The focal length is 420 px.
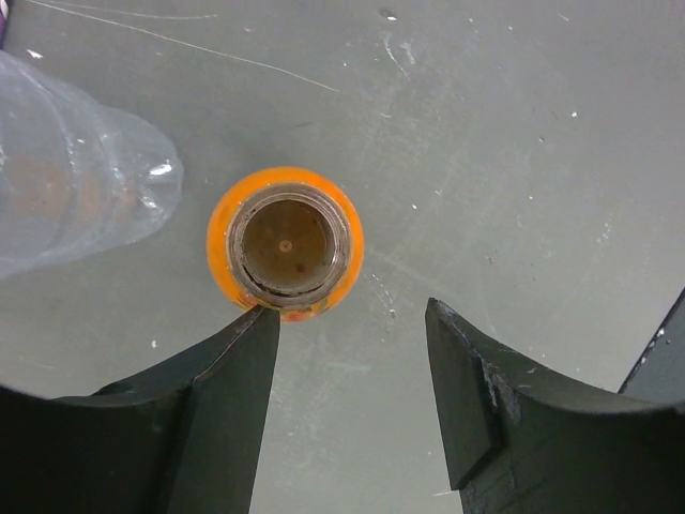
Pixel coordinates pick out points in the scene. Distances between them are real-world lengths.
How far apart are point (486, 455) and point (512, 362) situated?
20 millimetres

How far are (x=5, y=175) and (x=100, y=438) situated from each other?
227mm

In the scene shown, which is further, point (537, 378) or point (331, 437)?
point (331, 437)

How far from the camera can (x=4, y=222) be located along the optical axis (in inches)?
8.52

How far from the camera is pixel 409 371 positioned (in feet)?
0.860

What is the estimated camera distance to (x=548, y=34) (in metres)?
0.239

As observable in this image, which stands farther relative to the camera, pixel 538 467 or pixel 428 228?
pixel 428 228

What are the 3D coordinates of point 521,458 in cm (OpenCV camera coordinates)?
(3.0, 3.5, 7.1)

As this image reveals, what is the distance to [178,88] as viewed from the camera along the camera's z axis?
0.714 feet

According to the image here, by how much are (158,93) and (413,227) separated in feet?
0.514

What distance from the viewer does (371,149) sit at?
237mm

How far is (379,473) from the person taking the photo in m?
0.271

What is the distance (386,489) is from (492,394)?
22.6cm

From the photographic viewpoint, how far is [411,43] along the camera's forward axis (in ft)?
0.755

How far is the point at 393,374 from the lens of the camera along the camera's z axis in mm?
261

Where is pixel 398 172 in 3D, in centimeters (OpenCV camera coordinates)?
(2.9, -4.9, 24.1)

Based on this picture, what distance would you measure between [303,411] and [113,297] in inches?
5.06

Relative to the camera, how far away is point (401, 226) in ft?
0.808

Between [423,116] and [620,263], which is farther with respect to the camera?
[620,263]

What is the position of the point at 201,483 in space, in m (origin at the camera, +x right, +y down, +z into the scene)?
(-0.029, 0.044, 0.081)

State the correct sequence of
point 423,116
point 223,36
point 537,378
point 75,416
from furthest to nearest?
point 423,116, point 223,36, point 537,378, point 75,416

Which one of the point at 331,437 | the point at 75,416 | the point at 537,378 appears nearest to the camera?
the point at 75,416

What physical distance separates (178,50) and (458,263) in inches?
7.68
